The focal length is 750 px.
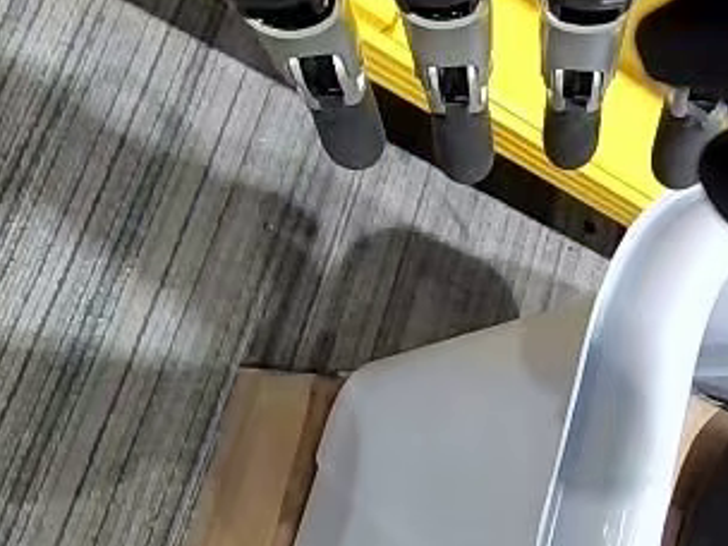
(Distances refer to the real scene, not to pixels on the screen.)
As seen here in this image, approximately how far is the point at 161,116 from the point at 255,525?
323 mm

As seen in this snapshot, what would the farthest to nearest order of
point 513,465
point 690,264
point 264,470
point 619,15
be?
point 264,470
point 513,465
point 690,264
point 619,15

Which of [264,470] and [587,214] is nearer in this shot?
[264,470]

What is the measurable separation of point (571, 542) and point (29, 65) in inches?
21.37

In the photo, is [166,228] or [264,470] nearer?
[264,470]

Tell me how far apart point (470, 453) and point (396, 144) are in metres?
0.455

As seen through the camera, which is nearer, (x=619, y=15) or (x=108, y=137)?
(x=619, y=15)

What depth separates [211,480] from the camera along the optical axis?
571 mm

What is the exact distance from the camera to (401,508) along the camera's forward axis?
311mm

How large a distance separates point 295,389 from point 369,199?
253mm

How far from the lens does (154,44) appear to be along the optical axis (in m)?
0.616

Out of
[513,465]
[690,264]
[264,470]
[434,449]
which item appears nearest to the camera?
[690,264]

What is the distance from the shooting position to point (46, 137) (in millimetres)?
583

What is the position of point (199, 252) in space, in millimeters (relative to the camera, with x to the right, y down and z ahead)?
(-122, -14, 613)

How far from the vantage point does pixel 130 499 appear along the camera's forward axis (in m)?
0.577

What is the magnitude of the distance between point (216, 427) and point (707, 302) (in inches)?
19.20

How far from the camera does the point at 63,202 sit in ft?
1.911

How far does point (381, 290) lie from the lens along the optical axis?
26.43 inches

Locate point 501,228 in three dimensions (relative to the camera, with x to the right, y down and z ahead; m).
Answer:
(0.137, -0.044, 0.734)

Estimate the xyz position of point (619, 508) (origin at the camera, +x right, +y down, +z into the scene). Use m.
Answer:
(0.057, 0.054, 0.159)

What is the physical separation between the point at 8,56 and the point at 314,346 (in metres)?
0.294

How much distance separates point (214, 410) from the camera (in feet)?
1.982

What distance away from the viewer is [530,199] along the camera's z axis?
75.3 centimetres
